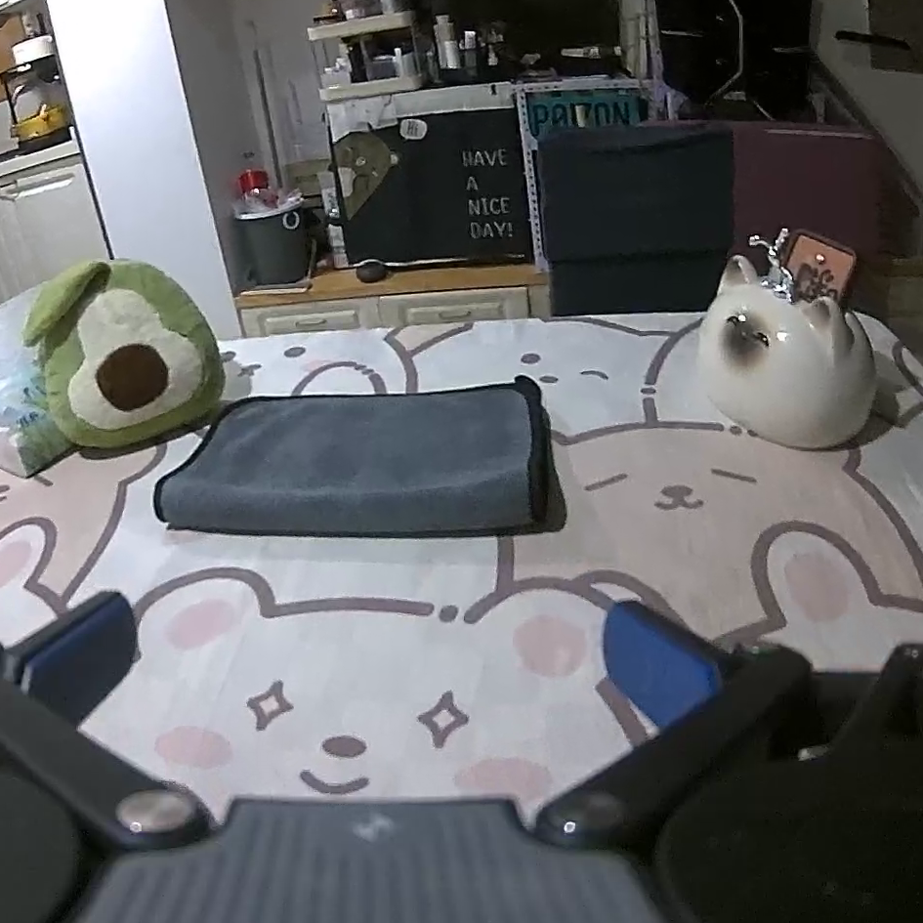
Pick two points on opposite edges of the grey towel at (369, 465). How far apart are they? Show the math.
True size ≈ 29.6 cm
Endpoints: (159, 482), (548, 452)
Size in the image = √((548 - 159)² + (482 - 452)²) = 390 px
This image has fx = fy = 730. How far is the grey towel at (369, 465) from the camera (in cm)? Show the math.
Depth = focal length × true size / size in the image = 730 × 29.6 / 390 = 55.4 cm
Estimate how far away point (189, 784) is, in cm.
35.3
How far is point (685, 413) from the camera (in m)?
0.570
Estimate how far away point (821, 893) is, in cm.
3.9
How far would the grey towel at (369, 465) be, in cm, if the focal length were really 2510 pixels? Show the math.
Depth = focal length × true size / size in the image = 2510 × 29.6 / 390 = 190.5 cm
